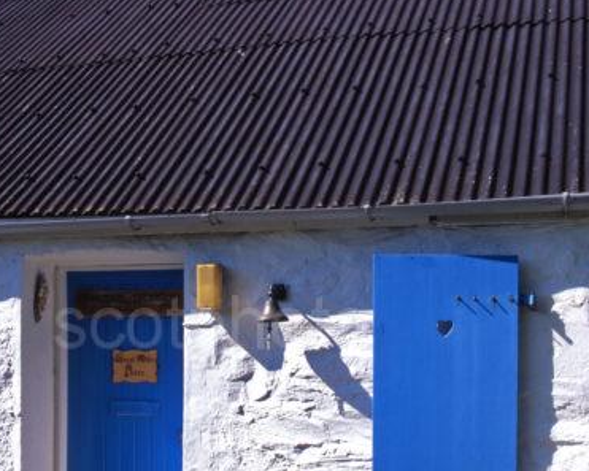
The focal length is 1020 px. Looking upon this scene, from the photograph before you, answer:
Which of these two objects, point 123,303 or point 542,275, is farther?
point 123,303

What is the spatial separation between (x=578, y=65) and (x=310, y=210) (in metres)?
2.10

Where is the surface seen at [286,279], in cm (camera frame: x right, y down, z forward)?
(-5, 25, 574)

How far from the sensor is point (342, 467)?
552cm

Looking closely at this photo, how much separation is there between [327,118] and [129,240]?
59.0 inches

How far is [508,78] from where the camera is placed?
21.4 feet

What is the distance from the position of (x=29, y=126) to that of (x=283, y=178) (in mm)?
2328

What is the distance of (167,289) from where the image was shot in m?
6.44

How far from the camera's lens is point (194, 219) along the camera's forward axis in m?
5.71

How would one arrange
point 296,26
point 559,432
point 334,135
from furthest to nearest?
point 296,26
point 334,135
point 559,432

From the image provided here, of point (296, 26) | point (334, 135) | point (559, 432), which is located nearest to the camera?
point (559, 432)

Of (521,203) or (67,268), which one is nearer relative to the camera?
(521,203)

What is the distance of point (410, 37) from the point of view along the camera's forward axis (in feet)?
24.3

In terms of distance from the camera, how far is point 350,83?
22.8 ft

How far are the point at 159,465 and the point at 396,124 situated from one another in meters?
2.58

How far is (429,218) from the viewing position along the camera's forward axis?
544cm

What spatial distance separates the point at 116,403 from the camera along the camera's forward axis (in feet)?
21.3

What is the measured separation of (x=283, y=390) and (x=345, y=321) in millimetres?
528

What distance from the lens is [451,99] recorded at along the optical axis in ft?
21.2

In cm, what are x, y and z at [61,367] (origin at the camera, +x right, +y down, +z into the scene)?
(-153, 86, 656)

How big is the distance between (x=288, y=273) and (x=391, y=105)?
145cm

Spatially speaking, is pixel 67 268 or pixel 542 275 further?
pixel 67 268

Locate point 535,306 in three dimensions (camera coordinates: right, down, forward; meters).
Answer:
(1.23, 0.37, 5.31)
